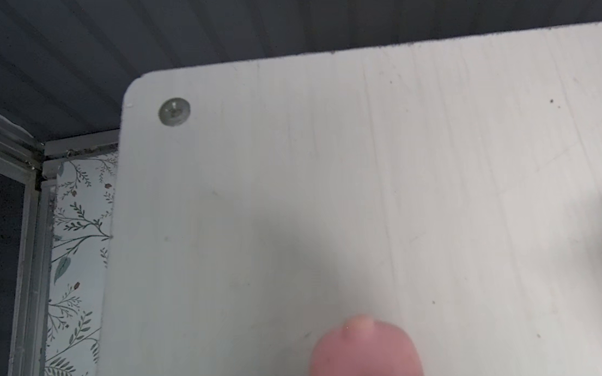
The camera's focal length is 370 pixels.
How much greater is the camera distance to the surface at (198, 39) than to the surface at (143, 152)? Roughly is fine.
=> About 32 cm
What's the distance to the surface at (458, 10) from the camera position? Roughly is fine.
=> About 45 cm
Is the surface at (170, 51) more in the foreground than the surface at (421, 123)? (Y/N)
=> N
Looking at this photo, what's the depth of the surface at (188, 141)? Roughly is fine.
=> About 15 cm
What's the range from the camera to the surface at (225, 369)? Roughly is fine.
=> About 12 cm
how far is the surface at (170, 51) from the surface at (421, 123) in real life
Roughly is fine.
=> About 42 cm
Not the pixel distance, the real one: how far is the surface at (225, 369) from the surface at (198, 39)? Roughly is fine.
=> About 42 cm
